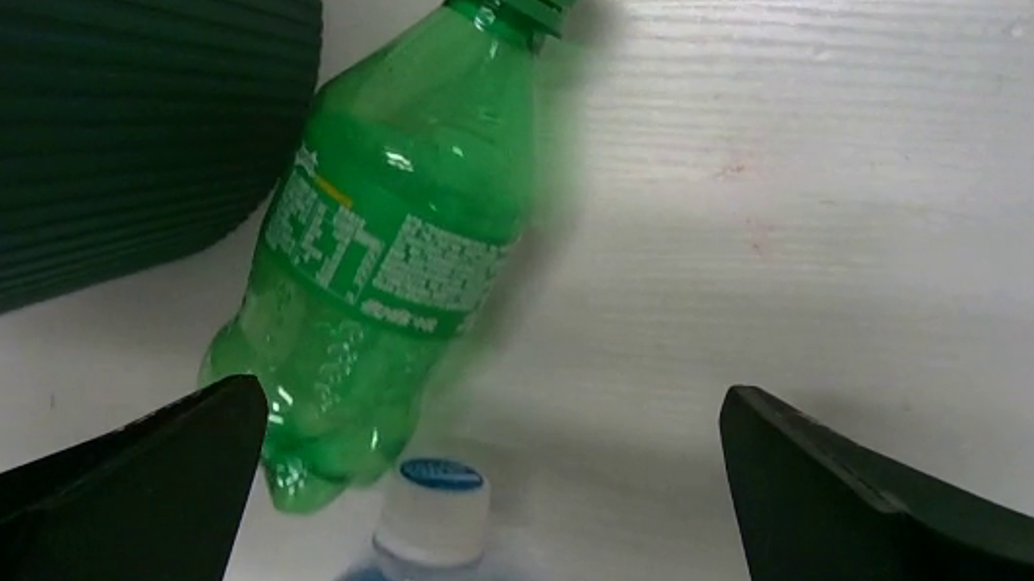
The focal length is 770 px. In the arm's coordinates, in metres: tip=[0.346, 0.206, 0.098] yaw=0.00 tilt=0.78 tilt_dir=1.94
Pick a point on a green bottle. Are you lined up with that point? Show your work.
Green bottle: at (398, 211)
Going straight down, the gripper lands at: (593, 334)
Gap right in the image ≈ -0.030 m
Gap up in the image ≈ 0.037 m
Image right, in the arm's axes = (cos(yaw), sin(yaw)) = (cos(0.00), sin(0.00)) = (1.000, 0.000)
Image up, in the arm's axes = (-sin(yaw), cos(yaw)) = (0.000, 1.000)
Move = gap right × image right + gap up × image up = -0.030 × (1.000, 0.000) + 0.037 × (0.000, 1.000) = (-0.030, 0.037) m
New position = tip + move = (0.346, 0.206) + (-0.030, 0.037) = (0.316, 0.243) m
Distance to move = √((-0.030)² + 0.037²) = 0.048 m
Lined up (within 0.02 m)? 0.048 ≥ 0.02, so no
